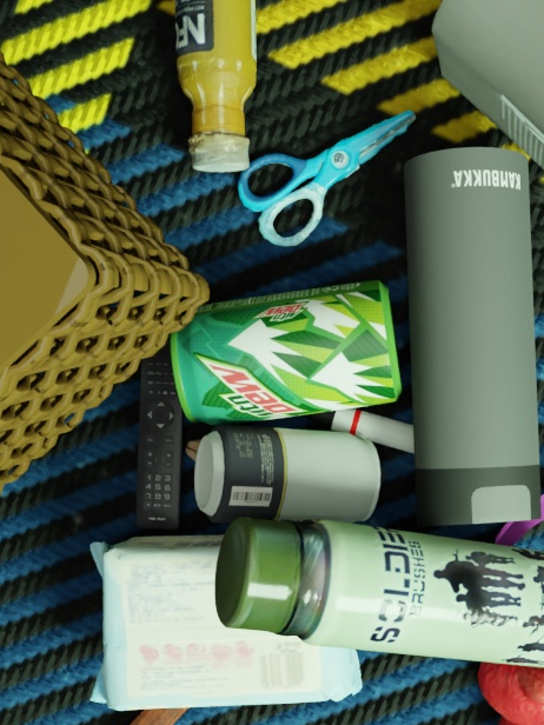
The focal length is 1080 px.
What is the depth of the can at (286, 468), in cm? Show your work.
Opposite edges: (194, 474), (381, 474)
Actual size parallel to the image plane ≈ 12.6 cm
Size in the image = 381 − 194 = 187 px
Distance = focal length × actual size / size in the image = 1080 × 12.6 / 187 = 72.8 cm
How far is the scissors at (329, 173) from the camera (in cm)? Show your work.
Opposite edges: (408, 110), (283, 246)
Actual size parallel to the image plane ≈ 12.9 cm
Size in the image = √((408 − 283)² + (246 − 110)²) = 185 px
Distance = focal length × actual size / size in the image = 1080 × 12.9 / 185 = 75.3 cm
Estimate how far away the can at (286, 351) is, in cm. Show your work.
Opposite edges: (172, 370), (395, 340)
Actual size parallel to the image plane ≈ 15.2 cm
Size in the image = √((395 − 172)² + (370 − 340)²) = 225 px
Distance = focal length × actual size / size in the image = 1080 × 15.2 / 225 = 73.0 cm
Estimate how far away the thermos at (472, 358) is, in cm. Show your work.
Opposite edges: (469, 146), (481, 523)
Actual size parallel to the image plane ≈ 24.9 cm
Size in the image = √((481 − 469)² + (523 − 146)²) = 377 px
Distance = focal length × actual size / size in the image = 1080 × 24.9 / 377 = 71.3 cm
